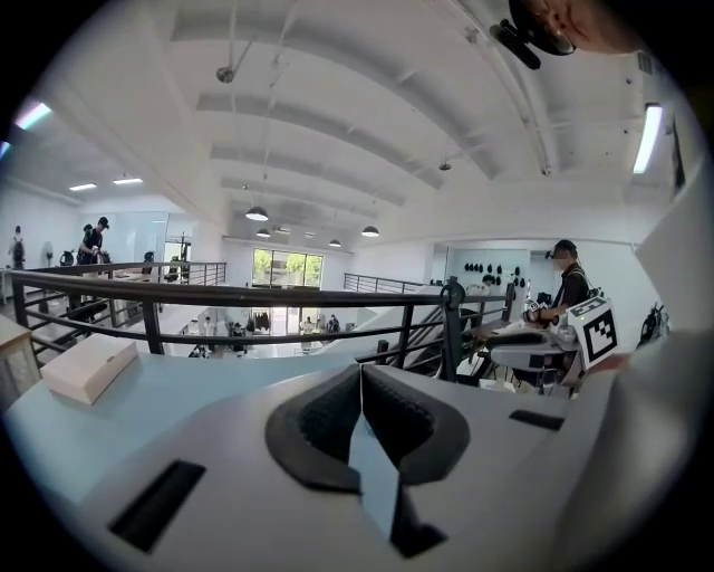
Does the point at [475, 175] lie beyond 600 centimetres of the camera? no
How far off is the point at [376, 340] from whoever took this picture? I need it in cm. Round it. roughly 293 centimetres
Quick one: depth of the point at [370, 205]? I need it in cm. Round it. roughly 549 centimetres
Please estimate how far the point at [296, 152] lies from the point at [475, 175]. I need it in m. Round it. roughly 4.13 metres
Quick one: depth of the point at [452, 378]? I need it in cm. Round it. roughly 79 centimetres
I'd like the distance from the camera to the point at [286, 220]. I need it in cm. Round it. roughly 588 centimetres
